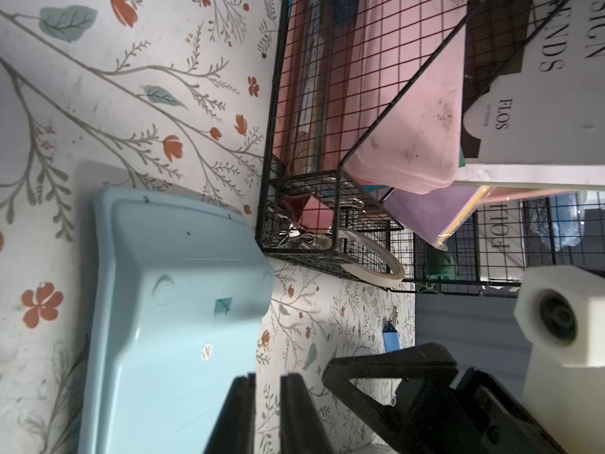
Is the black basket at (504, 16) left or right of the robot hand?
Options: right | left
right
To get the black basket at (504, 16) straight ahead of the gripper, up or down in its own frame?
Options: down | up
up
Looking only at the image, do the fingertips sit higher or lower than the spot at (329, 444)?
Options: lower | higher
higher
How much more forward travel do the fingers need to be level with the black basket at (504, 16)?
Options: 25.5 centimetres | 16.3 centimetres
25.5 centimetres
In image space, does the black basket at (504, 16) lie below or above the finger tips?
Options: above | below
above
